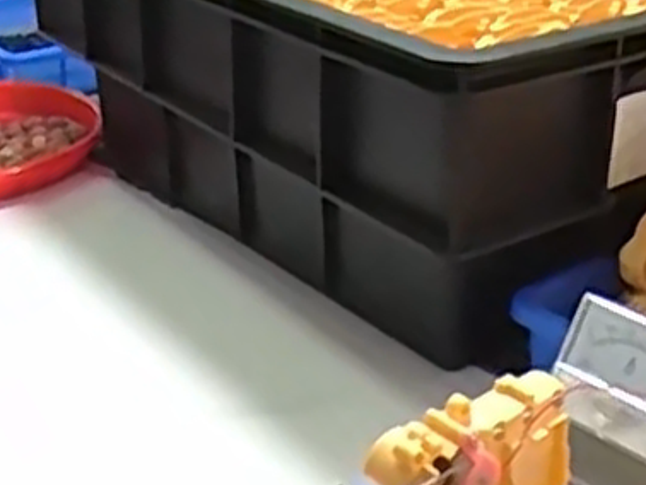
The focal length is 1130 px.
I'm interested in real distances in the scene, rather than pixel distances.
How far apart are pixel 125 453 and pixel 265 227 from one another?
394mm

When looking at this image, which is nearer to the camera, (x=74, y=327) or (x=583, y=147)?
(x=583, y=147)

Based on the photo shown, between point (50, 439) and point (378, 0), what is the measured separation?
0.560 meters

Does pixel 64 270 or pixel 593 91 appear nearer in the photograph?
pixel 593 91

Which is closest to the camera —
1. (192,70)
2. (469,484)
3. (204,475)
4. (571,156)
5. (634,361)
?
(469,484)

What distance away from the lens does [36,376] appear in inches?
43.55

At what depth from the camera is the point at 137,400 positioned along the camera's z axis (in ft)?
3.642

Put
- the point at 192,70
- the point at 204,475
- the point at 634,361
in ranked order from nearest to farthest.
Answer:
the point at 634,361 → the point at 192,70 → the point at 204,475

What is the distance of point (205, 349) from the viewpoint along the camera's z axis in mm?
1079

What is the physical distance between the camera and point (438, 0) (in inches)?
34.28

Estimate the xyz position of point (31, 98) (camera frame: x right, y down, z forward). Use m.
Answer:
(-0.302, -0.150, 1.168)

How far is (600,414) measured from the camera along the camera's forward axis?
492 millimetres

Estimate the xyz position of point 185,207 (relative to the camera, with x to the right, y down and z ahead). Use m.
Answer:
(-0.120, -0.031, 0.980)

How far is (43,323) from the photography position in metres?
1.075

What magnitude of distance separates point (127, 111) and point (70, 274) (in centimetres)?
17.1

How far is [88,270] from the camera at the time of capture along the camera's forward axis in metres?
1.043

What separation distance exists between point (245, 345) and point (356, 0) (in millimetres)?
351

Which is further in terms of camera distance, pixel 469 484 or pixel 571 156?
pixel 571 156

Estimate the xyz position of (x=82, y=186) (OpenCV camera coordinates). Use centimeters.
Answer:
(-21.5, -5.0, 101.2)

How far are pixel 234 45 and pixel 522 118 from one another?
0.232 metres

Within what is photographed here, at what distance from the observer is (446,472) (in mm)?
404

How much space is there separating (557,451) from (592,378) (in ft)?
0.203

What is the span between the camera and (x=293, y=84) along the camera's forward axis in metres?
0.718
